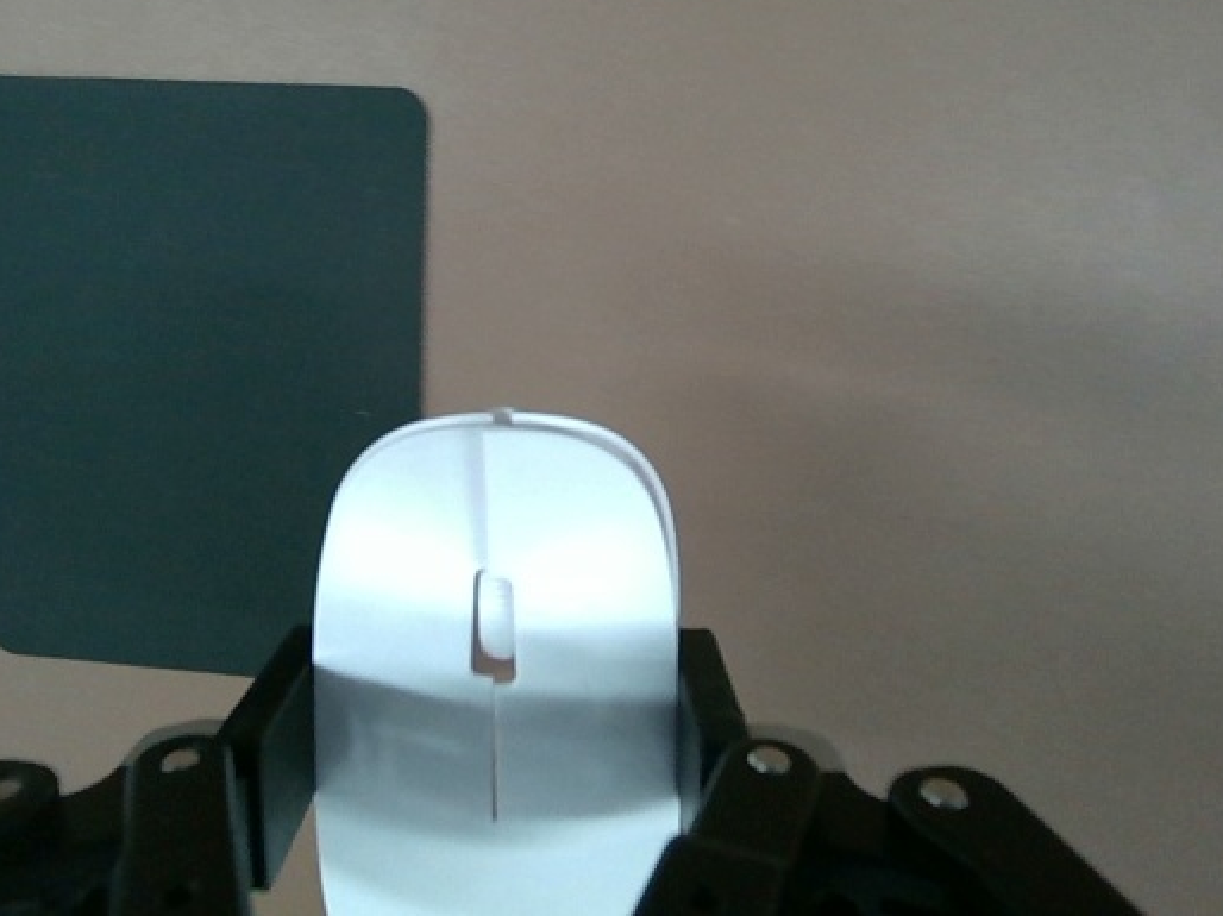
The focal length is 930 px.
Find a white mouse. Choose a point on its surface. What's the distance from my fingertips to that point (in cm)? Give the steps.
Where the fingertips would meet: pixel (499, 703), depth: about 16.4 cm
White mouse: pixel (498, 669), depth: about 13.9 cm
Ahead = object depth - fingertip depth = 13.9 - 16.4 = -2.5 cm
Right of the fingertips: about 0.2 cm
Down from the fingertips: about -1.5 cm
Distance = sqrt(ahead^2 + right^2 + down^2) = sqrt((-2.5)^2 + 0.2^2 + (-1.5)^2) = 2.9 cm
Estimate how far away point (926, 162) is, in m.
0.281
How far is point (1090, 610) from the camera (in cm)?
30.1
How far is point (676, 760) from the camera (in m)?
0.140
